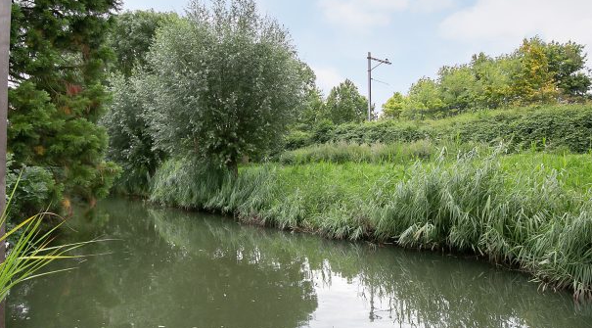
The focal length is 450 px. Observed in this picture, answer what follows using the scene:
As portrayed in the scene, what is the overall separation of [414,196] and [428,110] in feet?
72.6

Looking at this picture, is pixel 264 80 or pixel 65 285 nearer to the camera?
pixel 65 285

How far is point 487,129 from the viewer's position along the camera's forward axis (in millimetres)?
12786

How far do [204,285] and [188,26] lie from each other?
788cm

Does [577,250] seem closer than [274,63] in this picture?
Yes

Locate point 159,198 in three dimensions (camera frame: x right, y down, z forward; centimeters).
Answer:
(-418, 104, 1379)

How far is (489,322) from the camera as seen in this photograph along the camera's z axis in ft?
13.7

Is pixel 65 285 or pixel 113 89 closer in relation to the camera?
pixel 65 285

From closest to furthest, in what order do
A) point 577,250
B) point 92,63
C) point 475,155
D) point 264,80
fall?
point 577,250, point 92,63, point 475,155, point 264,80

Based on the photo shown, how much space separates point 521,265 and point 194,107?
8.04m

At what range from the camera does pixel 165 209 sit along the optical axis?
523 inches

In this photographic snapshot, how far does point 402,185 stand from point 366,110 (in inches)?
1094

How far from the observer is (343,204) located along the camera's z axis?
8.38m

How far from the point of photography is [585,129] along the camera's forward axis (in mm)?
10838

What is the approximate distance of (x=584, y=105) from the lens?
38.7 ft

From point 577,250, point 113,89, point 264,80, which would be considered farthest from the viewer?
point 113,89

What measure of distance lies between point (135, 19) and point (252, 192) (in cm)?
1686

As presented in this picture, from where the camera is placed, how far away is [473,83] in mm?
26594

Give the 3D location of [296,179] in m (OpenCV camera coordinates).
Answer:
(0.02, 0.36, 10.37)

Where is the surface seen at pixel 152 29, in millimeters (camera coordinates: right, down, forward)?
(-7460, -6954, 23333)

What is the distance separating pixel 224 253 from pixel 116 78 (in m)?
11.6

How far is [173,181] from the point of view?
13440 mm

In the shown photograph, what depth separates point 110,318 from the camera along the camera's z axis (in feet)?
13.8
